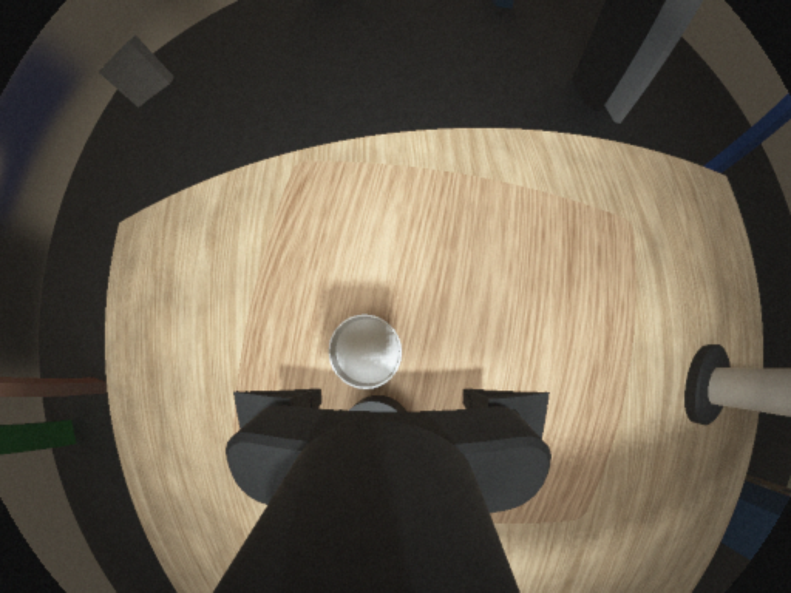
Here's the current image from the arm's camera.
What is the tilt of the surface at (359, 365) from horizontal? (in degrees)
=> 0
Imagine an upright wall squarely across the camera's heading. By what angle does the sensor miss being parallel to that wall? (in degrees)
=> 79
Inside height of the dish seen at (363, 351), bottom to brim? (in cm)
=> 1
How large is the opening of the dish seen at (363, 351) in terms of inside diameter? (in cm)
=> 5
